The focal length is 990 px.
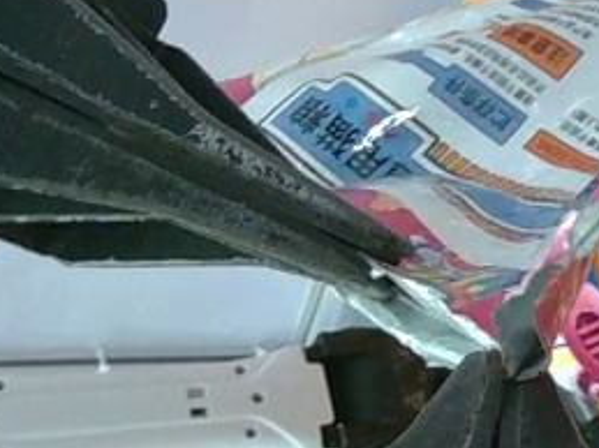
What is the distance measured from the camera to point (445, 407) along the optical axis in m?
0.12

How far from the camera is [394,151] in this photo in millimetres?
271

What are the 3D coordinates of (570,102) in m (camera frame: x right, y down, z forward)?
(0.073, -0.033, 0.262)

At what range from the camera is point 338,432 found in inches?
20.07

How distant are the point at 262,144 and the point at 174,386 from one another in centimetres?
33.8

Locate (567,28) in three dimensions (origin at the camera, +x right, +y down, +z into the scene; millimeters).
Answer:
(78, -57, 280)

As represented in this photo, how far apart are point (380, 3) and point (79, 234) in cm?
58.8

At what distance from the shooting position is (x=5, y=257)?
819mm

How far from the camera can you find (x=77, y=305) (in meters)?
0.87

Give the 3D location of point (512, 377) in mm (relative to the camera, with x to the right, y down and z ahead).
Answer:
(28, 21, 130)

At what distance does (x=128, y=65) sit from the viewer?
16.7cm

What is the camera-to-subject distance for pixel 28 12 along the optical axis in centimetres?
16.3

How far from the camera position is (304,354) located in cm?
53.4

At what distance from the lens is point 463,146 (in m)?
0.26
